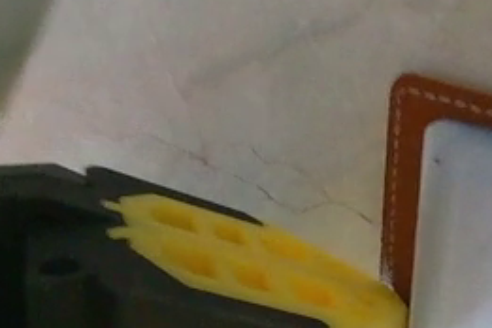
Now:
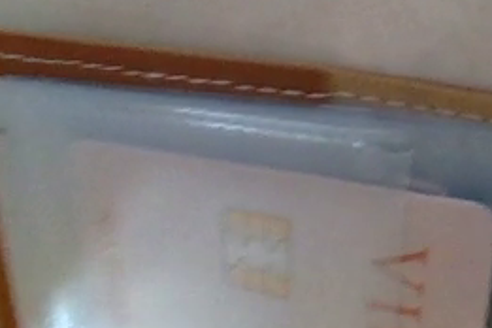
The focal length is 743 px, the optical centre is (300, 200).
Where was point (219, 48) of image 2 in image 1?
out of view
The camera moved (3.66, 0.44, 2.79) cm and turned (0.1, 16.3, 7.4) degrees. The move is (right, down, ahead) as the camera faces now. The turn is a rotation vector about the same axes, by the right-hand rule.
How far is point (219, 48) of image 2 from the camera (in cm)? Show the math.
Match in image 1: out of view, so can't triangulate
Depth by eye ≈ 9.1 cm
